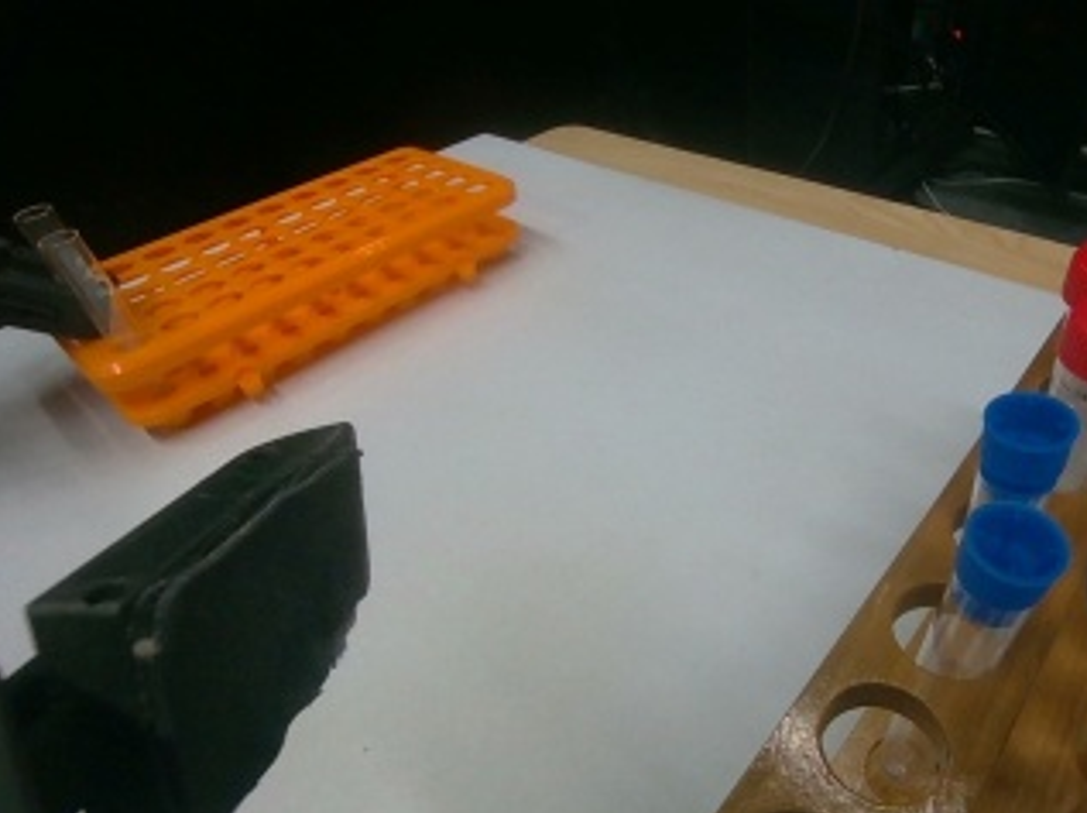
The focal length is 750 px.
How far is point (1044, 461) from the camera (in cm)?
13.5
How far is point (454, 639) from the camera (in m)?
0.260
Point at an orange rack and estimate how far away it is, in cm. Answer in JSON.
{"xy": [245, 293], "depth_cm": 37.2}
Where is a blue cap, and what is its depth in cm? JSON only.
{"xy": [1033, 423], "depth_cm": 14.1}
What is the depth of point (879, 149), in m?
1.674
